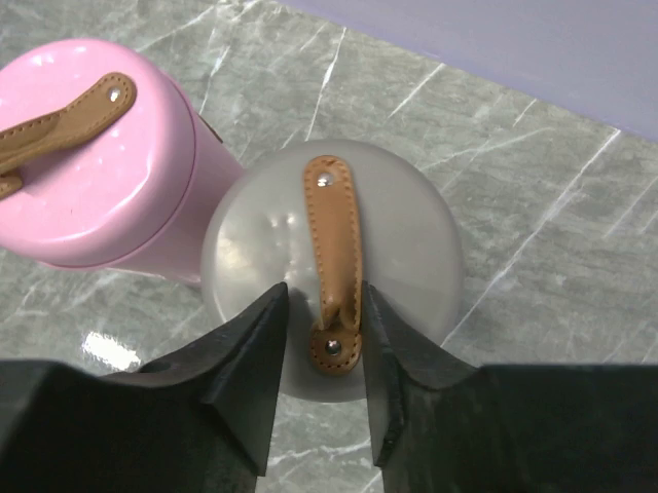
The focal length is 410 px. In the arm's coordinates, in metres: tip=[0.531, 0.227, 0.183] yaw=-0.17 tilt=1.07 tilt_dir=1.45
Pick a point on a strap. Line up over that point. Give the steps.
Strap: at (335, 247)
Spot straight below the gripper: (322, 294)
Error right in the image: about 0.006 m
Error up in the image: about 0.016 m
Image right, in the arm's axes = (cos(yaw), sin(yaw)) = (cos(-0.17), sin(-0.17)) = (0.986, -0.169)
Image up, in the arm's axes = (-sin(yaw), cos(yaw)) = (0.169, 0.986)
Move = error right * image right + error up * image up = 0.006 * (0.986, -0.169) + 0.016 * (0.169, 0.986) = (0.009, 0.015) m
New position = tip + move = (0.531, 0.227) + (0.009, 0.015) = (0.540, 0.242) m
Length of the move = sqrt(0.009^2 + 0.015^2) = 0.017 m
Lined up already (within 0.02 m)? 0.017 < 0.02, so yes
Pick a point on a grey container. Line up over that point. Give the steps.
Grey container: at (411, 236)
Spot straight below the gripper: (322, 294)
Error right in the image: about 0.034 m
Error up in the image: about 0.022 m
Image right, in the arm's axes = (cos(yaw), sin(yaw)) = (cos(-0.17), sin(-0.17)) = (0.986, -0.169)
Image up, in the arm's axes = (-sin(yaw), cos(yaw)) = (0.169, 0.986)
Move = error right * image right + error up * image up = 0.034 * (0.986, -0.169) + 0.022 * (0.169, 0.986) = (0.037, 0.016) m
New position = tip + move = (0.531, 0.227) + (0.037, 0.016) = (0.568, 0.243) m
Length of the move = sqrt(0.037^2 + 0.016^2) = 0.040 m
Lined up already (within 0.02 m)? 0.040 >= 0.02, so no
